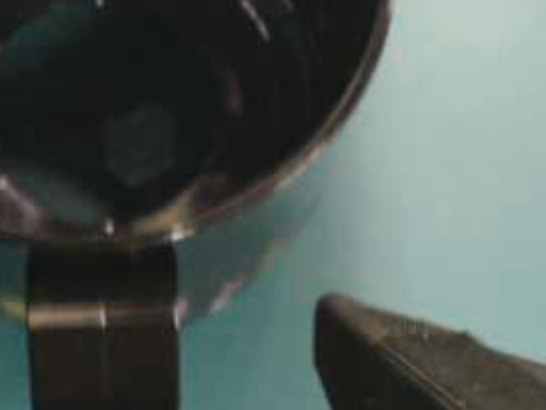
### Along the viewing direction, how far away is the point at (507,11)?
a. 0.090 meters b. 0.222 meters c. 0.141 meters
b

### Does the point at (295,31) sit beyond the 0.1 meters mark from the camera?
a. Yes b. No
a

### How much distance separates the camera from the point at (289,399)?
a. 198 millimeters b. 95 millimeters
a

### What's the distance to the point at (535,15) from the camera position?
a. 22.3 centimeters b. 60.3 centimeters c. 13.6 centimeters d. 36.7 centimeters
a

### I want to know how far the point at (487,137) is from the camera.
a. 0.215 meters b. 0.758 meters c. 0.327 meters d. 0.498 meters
a

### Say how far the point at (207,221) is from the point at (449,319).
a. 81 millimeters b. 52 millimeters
a

